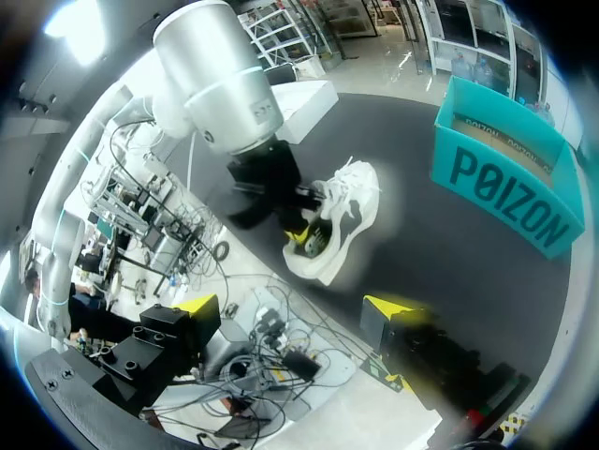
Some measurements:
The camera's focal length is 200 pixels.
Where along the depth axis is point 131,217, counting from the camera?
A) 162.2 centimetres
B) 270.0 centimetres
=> A
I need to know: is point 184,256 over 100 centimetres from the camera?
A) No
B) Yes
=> B
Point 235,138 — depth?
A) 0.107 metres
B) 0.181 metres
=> B
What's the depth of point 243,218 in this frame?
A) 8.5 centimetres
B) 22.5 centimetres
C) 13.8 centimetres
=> B
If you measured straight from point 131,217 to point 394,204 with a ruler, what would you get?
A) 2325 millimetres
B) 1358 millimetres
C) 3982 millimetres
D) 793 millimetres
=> A
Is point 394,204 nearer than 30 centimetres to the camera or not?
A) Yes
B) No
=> B
